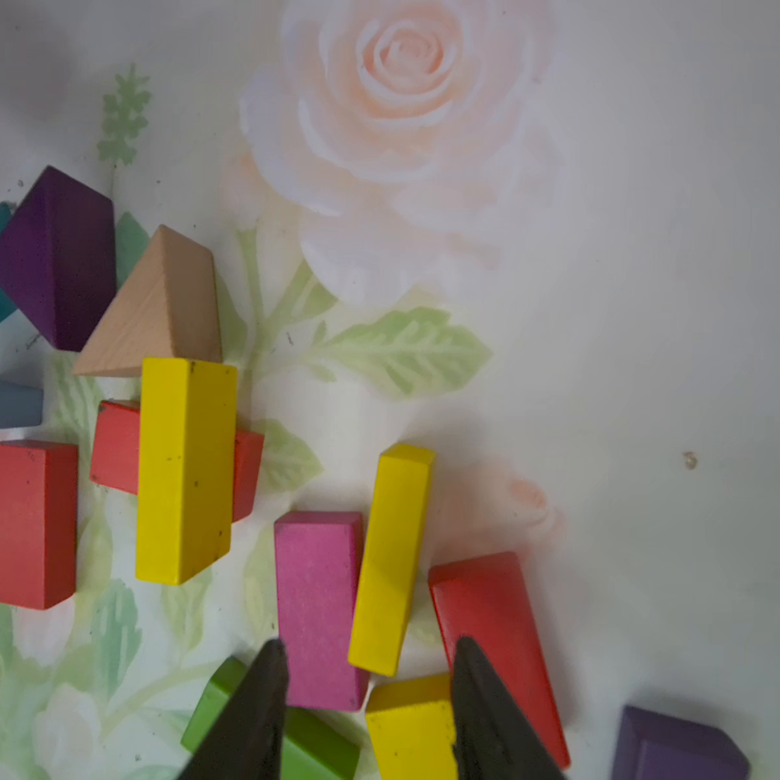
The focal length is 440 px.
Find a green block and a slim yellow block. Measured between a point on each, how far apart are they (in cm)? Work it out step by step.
Green block: pixel (322, 742), depth ≈ 15.8 cm
Slim yellow block: pixel (391, 561), depth ≈ 13.0 cm
Offset across the image ≈ 7.4 cm
Depth offset = 15.8 − 13.0 = 2.8 cm
Straight-line distance = √(offset across the image² + depth offset²) = √(7.4² + 2.8²) = 7.9 cm
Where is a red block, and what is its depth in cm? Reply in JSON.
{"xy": [498, 620], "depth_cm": 13.8}
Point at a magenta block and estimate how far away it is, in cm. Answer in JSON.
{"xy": [320, 608], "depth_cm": 15.0}
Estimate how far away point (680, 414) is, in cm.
13.7
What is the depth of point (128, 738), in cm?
18.5
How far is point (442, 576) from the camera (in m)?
0.15
